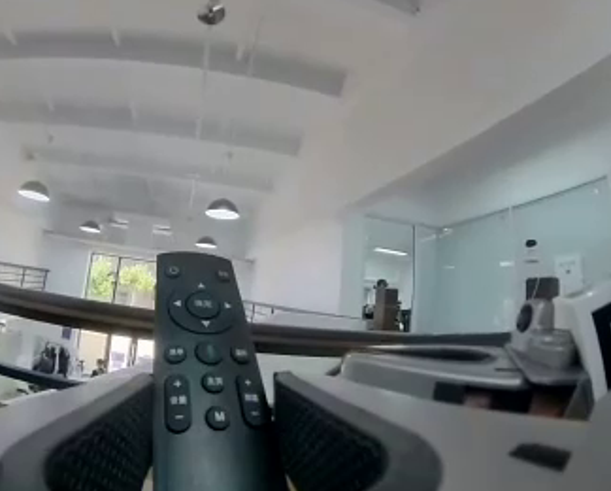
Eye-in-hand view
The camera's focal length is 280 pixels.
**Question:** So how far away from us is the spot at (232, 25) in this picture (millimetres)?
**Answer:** 2463 millimetres.

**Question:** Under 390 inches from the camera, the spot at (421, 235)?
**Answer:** Yes.

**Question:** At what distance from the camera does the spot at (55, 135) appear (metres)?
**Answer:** 3.413 metres.

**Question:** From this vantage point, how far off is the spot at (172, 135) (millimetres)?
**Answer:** 3955 millimetres.

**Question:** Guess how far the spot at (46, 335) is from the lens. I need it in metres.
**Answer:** 5.096 metres.

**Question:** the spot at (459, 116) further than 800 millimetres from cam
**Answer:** Yes.

